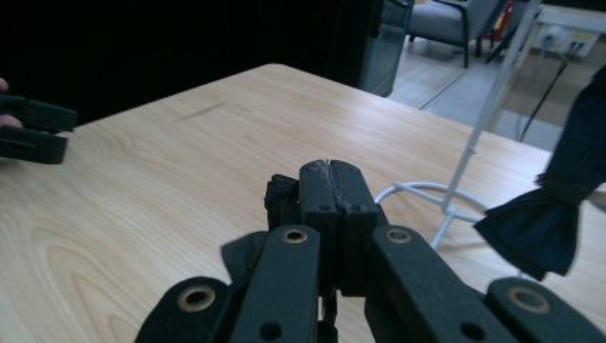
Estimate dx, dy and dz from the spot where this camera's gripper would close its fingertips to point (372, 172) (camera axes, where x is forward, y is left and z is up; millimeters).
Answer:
(232, -69, 5)

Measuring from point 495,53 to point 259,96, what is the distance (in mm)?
3549

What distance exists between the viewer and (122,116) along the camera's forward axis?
1.330 ft

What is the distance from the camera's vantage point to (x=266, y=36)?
1393 millimetres

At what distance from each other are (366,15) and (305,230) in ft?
4.689

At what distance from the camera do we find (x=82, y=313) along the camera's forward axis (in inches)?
7.86

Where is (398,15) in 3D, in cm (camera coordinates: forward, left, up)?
(155.1, -48.1, 78.4)

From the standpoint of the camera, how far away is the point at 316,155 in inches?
14.36

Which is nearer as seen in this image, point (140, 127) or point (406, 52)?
point (140, 127)

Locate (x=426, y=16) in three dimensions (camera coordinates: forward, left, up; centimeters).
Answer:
(267.6, -107.8, 134.2)

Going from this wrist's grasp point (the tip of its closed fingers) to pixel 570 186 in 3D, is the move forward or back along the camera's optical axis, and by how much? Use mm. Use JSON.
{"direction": "forward", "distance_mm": 47}

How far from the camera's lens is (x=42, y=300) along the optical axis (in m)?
0.205

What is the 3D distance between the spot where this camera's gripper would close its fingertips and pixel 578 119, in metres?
0.133

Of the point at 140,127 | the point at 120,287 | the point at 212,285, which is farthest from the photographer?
the point at 140,127

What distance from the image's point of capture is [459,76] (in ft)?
8.499

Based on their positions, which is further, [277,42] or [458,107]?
[458,107]

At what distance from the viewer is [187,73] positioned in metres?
1.169

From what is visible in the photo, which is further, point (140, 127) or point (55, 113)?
point (140, 127)

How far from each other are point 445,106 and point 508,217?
6.956ft

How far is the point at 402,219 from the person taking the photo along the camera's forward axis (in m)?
0.289

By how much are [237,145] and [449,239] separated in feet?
0.804

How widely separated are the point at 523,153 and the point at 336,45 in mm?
1049

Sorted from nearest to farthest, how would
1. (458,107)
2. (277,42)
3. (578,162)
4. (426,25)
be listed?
(578,162)
(277,42)
(458,107)
(426,25)

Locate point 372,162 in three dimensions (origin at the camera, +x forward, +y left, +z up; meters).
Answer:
(0.362, -0.081, 0.010)

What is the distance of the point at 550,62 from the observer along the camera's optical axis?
1138mm

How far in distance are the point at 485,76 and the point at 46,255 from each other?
309.8 centimetres

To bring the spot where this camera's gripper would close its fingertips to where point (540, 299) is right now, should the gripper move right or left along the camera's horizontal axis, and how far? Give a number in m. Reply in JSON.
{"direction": "right", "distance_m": 0.033}
